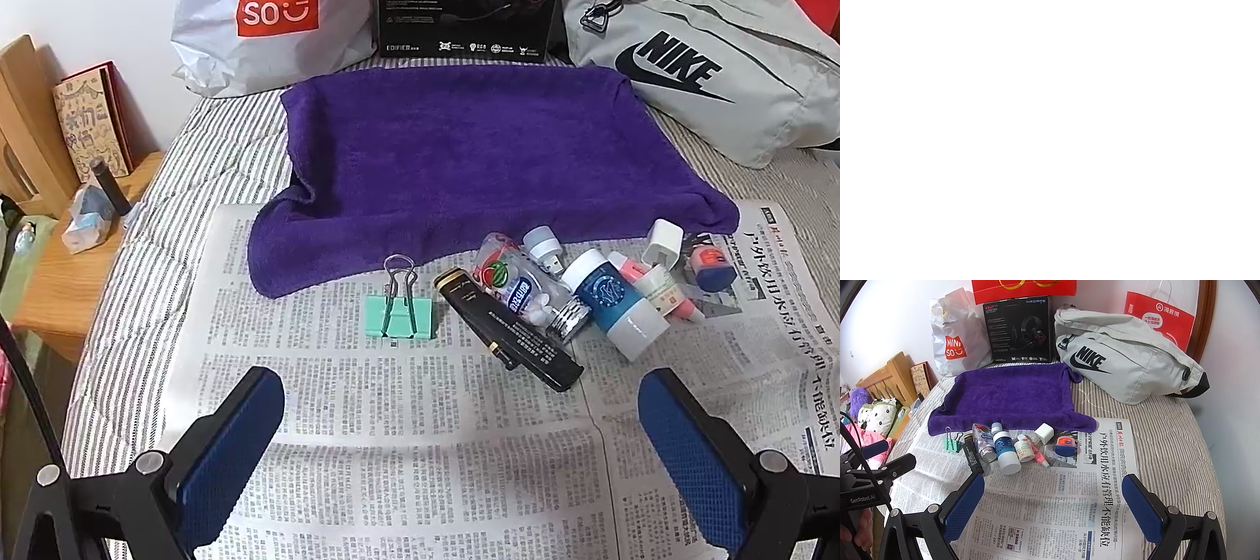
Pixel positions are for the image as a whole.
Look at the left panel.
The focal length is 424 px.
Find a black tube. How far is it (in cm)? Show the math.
Pixel: (508, 341)
Edge pixels: (490, 351), (518, 316)
Size in pixels = sqrt((518 - 490)**2 + (351 - 316)**2) = 45 px
Real size ~ 2.8 cm
Depth = focal length * real size / size in pixels = 424 * 2.8 / 45 = 26.4 cm
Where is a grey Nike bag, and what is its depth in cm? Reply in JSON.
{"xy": [717, 75], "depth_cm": 36.8}
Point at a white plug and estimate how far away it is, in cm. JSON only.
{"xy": [663, 242], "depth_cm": 29.6}
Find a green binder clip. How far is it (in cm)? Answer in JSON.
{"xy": [398, 317], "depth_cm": 26.2}
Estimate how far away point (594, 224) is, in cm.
30.9
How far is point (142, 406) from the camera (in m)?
0.21
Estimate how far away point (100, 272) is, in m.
0.47
